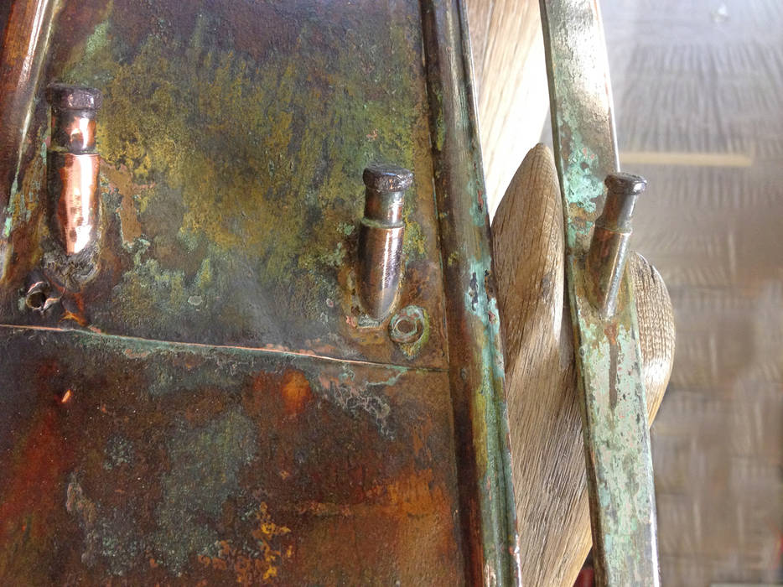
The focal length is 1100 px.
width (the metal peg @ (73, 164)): 1.2 centimeters
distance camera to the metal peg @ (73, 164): 26.2 centimeters
